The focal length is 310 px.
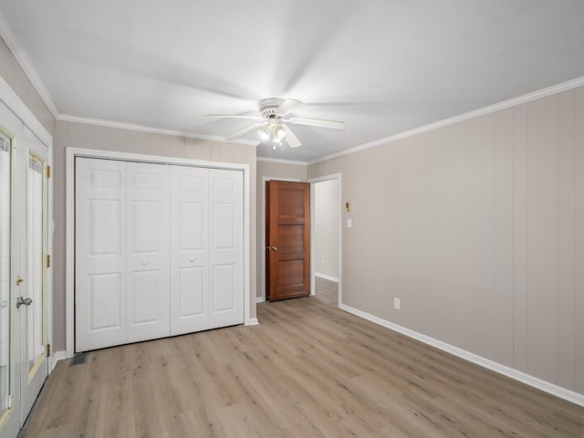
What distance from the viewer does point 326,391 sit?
101 inches

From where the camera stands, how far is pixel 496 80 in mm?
2379

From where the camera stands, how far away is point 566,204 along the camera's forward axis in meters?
2.45

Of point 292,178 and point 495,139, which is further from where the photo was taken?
point 292,178

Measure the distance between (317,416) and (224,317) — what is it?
6.81 ft

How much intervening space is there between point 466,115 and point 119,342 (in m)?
4.38

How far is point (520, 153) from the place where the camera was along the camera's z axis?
2.74 metres

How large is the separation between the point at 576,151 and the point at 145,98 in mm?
3524

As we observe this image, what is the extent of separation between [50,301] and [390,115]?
3.75m

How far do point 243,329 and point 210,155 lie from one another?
7.36ft

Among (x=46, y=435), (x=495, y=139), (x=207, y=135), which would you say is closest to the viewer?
(x=46, y=435)

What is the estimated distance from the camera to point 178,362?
3049 millimetres

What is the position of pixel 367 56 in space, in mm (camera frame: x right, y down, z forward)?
(486, -1052, 2006)

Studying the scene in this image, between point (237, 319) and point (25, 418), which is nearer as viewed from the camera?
point (25, 418)

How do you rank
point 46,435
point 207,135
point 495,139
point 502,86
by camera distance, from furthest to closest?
point 207,135
point 495,139
point 502,86
point 46,435

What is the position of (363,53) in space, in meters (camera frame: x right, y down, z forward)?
(0.45, -1.05, 1.97)

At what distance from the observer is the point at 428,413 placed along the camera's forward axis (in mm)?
2256

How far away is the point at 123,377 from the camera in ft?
9.06

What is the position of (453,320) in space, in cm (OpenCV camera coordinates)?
(170, 107, 327)

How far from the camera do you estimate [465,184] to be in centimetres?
318

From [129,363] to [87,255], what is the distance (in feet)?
3.97

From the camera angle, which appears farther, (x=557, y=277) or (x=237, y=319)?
(x=237, y=319)

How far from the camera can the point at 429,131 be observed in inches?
139
